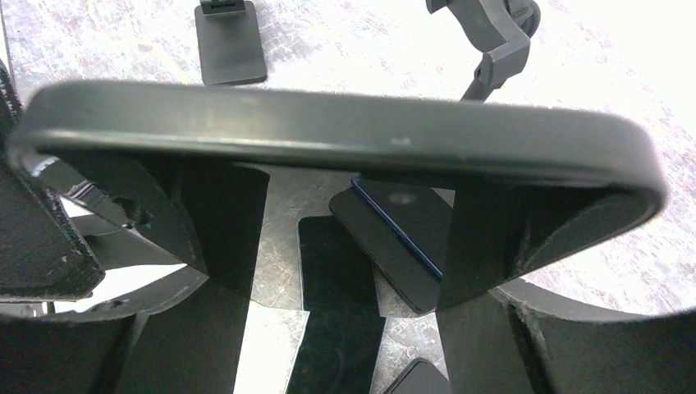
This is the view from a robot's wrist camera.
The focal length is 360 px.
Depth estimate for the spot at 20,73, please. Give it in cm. 38
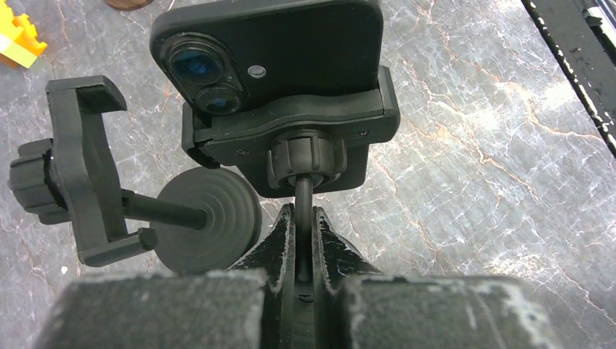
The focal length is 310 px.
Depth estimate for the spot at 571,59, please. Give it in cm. 32
